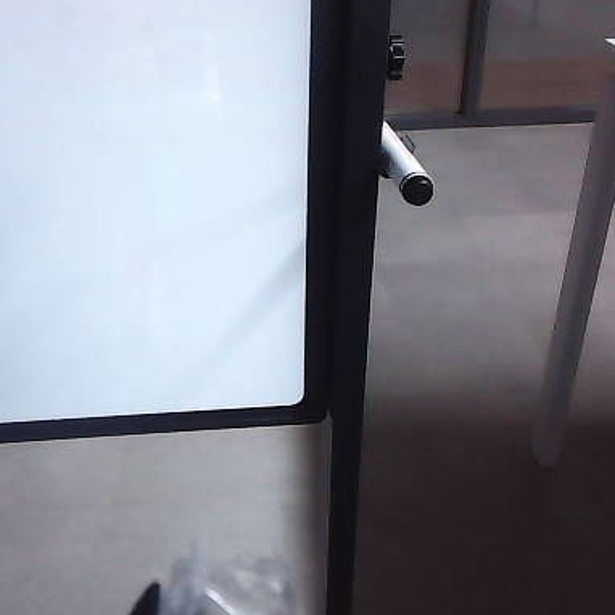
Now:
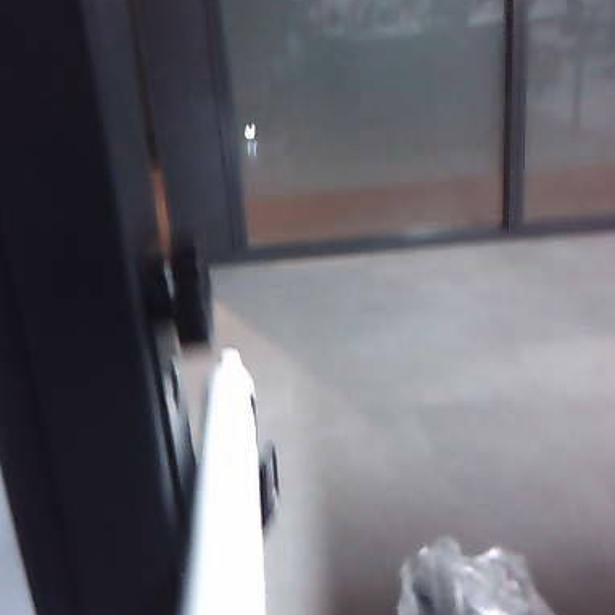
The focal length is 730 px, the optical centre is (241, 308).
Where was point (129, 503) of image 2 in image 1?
[365, 135]
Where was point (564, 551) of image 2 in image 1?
[490, 372]
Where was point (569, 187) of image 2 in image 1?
[522, 77]
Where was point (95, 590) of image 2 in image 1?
[342, 175]
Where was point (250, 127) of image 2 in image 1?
hidden
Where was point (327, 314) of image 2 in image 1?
hidden
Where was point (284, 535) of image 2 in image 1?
hidden
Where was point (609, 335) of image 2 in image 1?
[543, 211]
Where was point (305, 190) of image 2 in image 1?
hidden
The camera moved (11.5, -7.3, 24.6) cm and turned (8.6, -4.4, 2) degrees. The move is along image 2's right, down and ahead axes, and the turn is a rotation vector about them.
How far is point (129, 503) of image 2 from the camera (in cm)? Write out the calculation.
Same point in image 1: (365, 135)
Lens distortion: small
Corrected for the turn = (365, 135) rotated by (-8.6, 4.4, -2) degrees = (416, 241)
Disparity in x = 416 - 129 = 287 px
Pixels from centre = 416 - 241 = 175 px
Depth = (focal length · move right - pixels from centre · move ahead) / disparity = (730 · 11.5 - 175 · 24.6) / 287 = (8395 - 4305) / 287 = 4090 / 287 = 14.3 cm
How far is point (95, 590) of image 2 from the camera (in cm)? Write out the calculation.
Same point in image 1: (342, 175)
Lens distortion: small
Corrected for the turn = (342, 175) rotated by (-8.6, 4.4, -2) degrees = (395, 281)
Disparity in y = 281 - 590 = -309 px
Pixels from centre = 281 - 308 = -27 px
Depth = (focal length · move down - pixels from centre · move ahead) / disparity = (730 · (-7.3) - (-27) · 24.6) / (-309) = (-5329 - (-664.2)) / (-309) = -4664.8 / (-309) = 15.1 cm
